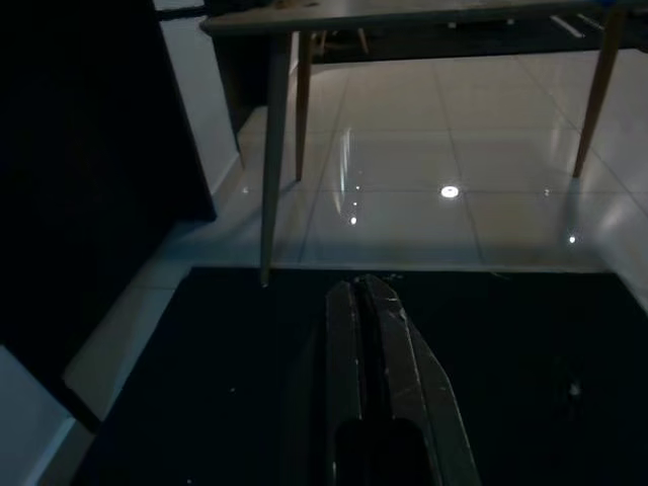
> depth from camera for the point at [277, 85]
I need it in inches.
36.2 in
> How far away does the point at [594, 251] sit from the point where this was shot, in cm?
122.1 cm
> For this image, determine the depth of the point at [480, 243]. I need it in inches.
50.9 in
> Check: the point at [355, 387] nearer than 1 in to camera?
no
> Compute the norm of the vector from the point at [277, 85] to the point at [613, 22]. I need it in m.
0.941 m
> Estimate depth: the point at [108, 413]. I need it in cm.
93.1 cm
